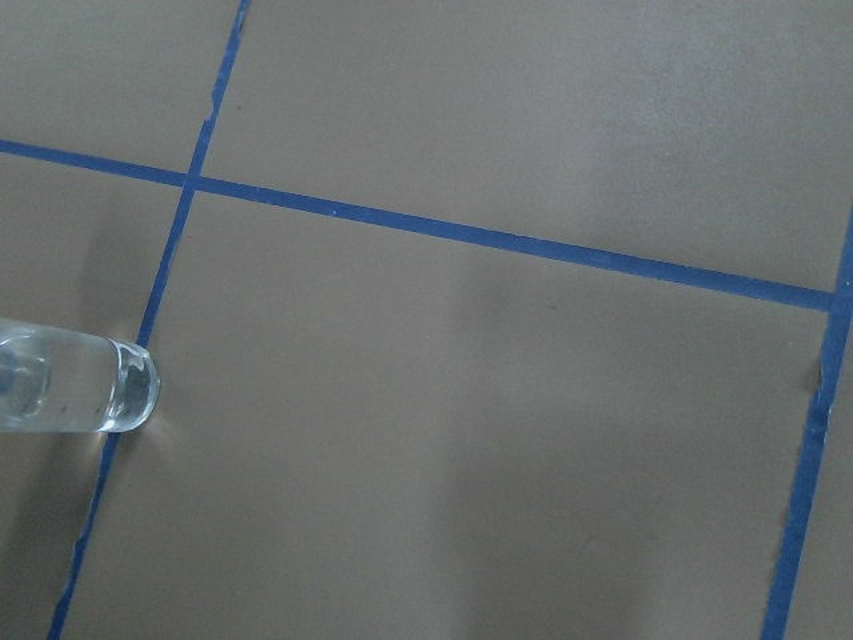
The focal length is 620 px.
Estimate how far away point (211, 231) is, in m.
0.42
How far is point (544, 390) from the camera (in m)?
0.34
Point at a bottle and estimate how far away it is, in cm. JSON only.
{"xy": [67, 380], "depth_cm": 34.2}
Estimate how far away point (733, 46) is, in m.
0.34
